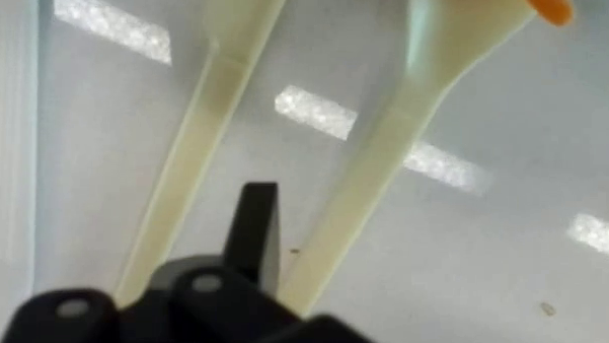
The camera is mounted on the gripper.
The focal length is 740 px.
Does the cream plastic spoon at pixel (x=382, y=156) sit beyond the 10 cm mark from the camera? Yes.
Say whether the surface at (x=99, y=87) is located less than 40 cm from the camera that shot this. Yes.
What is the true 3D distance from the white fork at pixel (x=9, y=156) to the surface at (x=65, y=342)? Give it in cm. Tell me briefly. 10.3 cm
